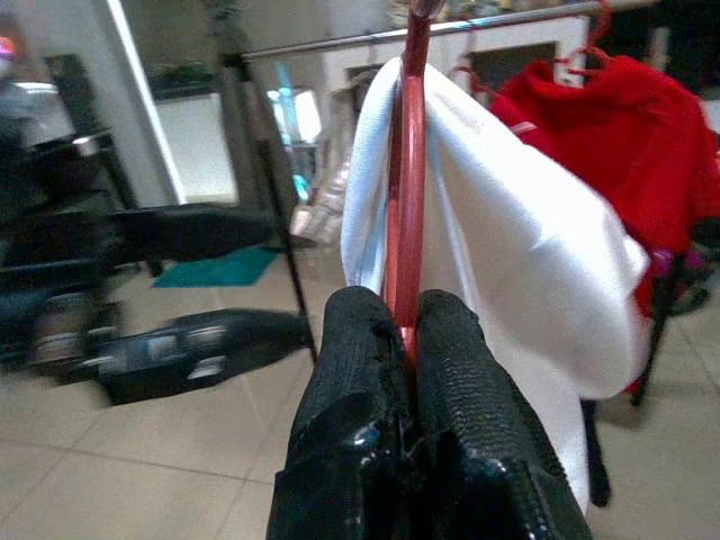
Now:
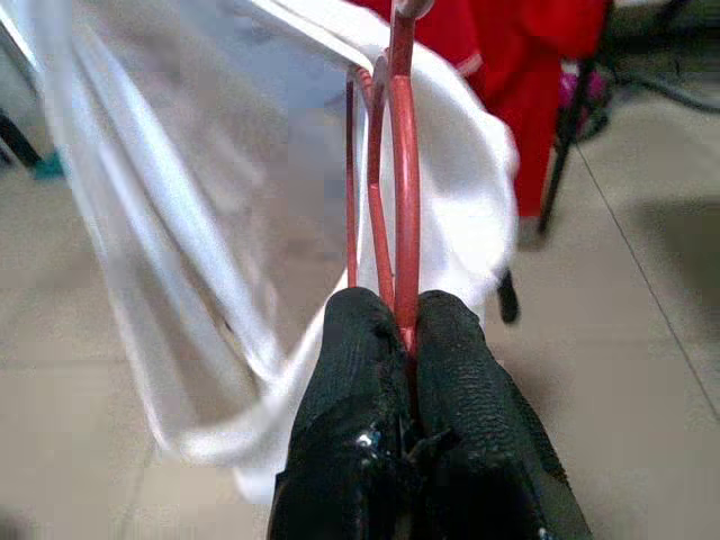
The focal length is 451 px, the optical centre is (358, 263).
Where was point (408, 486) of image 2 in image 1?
on the gripper
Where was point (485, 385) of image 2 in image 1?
on the gripper
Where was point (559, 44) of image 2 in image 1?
[652, 228]
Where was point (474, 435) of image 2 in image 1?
on the gripper
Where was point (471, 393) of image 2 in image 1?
on the gripper
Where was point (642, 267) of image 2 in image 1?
out of view
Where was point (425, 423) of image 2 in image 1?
on the gripper
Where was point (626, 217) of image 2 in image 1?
out of view
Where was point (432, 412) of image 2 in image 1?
on the gripper
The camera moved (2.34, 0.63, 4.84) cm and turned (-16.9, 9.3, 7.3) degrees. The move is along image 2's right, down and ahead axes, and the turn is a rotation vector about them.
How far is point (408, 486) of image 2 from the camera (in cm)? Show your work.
In image 1: it moves with the camera, so can't triangulate
Depth by eye: about 5.9 cm
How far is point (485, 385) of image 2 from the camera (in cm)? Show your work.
In image 1: it moves with the camera, so can't triangulate
Depth by eye: about 6.5 cm
